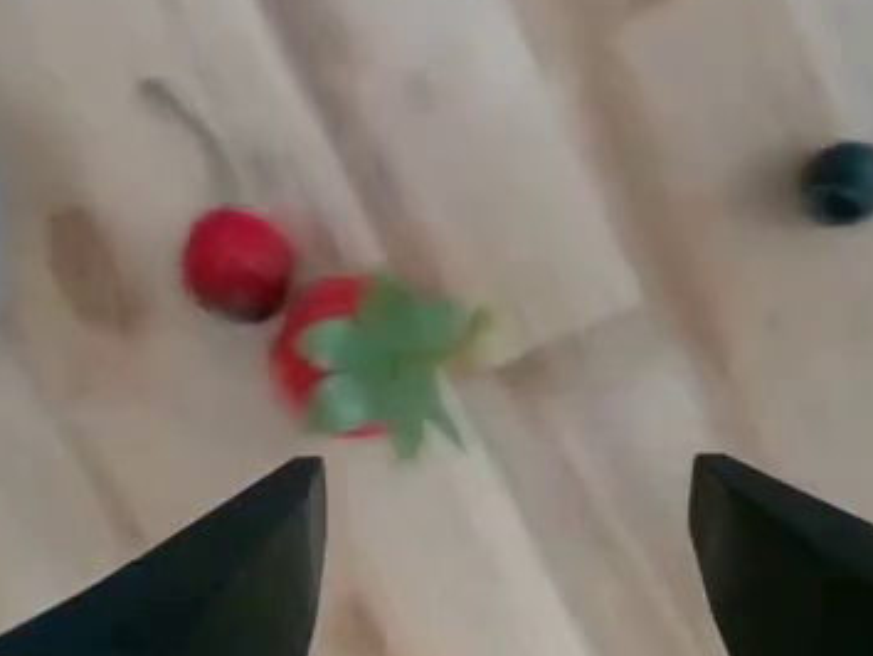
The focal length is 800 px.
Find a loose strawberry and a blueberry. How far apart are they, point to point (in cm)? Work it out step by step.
Loose strawberry: at (353, 361), depth ~ 13.8 cm
Blueberry: at (849, 181), depth ~ 13.7 cm
Difference in the image plane ~ 9.1 cm
Depth difference = 13.8 - 13.7 = 0.1 cm
Total distance = sqrt(difference in the image plane**2 + depth difference**2) = sqrt(9.1**2 + 0.1**2) = 9.1 cm
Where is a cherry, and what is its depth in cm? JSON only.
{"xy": [237, 260], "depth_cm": 15.5}
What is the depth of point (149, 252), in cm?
17.7
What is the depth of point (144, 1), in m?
0.164
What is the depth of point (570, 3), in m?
0.148
